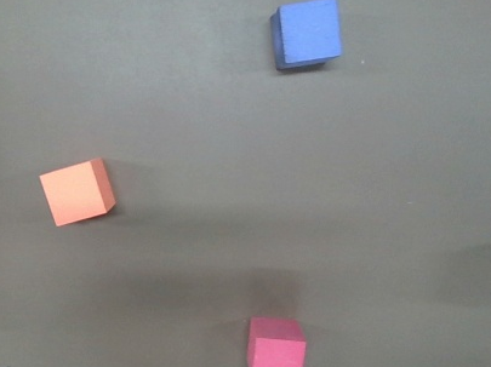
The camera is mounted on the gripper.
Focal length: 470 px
Can you estimate how wide the orange block at (x=78, y=191) actually is?
A: 7.3 cm
B: 3.5 cm
A
So how far away from us is the blue block at (x=304, y=28) in this picture?
A: 25.3 cm
B: 47.8 cm
B
Let me know the depth of the orange block at (x=78, y=191).
A: 51.8 cm
B: 18.4 cm
C: 87.0 cm
D: 30.9 cm
A
